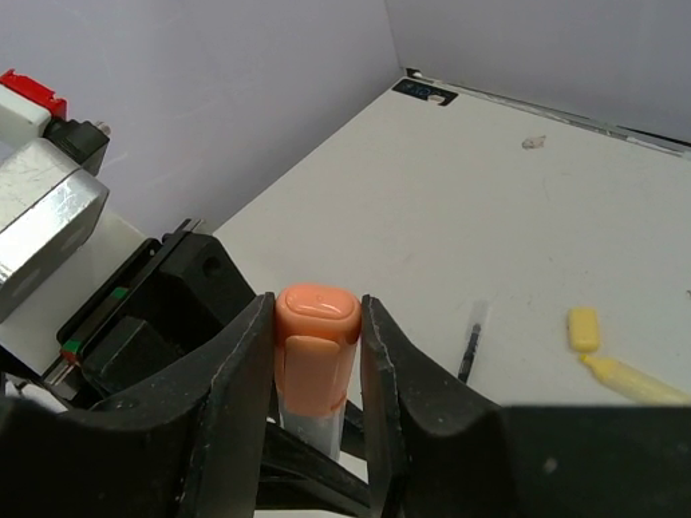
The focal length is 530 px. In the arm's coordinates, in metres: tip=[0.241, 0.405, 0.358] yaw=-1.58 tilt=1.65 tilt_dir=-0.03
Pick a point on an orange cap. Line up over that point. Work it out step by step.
Orange cap: pixel (316, 317)
Going straight down, the gripper lands at: (318, 311)
Gap right in the image ≈ 0.003 m
Gap up in the image ≈ -0.010 m
Image right, in the arm's axes = (cos(yaw), sin(yaw)) = (cos(-1.58), sin(-1.58)) = (-0.009, -1.000)
Image up, in the arm's axes = (-sin(yaw), cos(yaw)) = (1.000, -0.009)
Move = gap right · image right + gap up · image up = 0.003 · (-0.009, -1.000) + (-0.010) · (1.000, -0.009) = (-0.010, -0.003) m
Target = tip + move = (0.241, 0.405) + (-0.010, -0.003) = (0.231, 0.402) m
Length of the move = √((-0.010)² + (-0.003)²) = 0.010 m
Lined up before the move (within 0.02 m)? 0.010 < 0.02, so yes
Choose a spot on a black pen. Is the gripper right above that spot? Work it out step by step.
Black pen: pixel (473, 343)
Going straight down, the gripper lands at: (318, 311)
Gap right in the image ≈ 0.044 m
Gap up in the image ≈ 0.196 m, after correcting for the viewing angle (in raw pixels, the point is below the landing spot)
Image right, in the arm's axes = (cos(yaw), sin(yaw)) = (cos(-1.58), sin(-1.58)) = (-0.009, -1.000)
Image up, in the arm's axes = (-sin(yaw), cos(yaw)) = (1.000, -0.009)
Move = gap right · image right + gap up · image up = 0.044 · (-0.009, -1.000) + 0.196 · (1.000, -0.009) = (0.196, -0.046) m
Target = tip + move = (0.241, 0.405) + (0.196, -0.046) = (0.437, 0.359) m
Length of the move = √(0.196² + (-0.046)²) = 0.201 m
Lined up (within 0.02 m)? 0.201 ≥ 0.02, so no
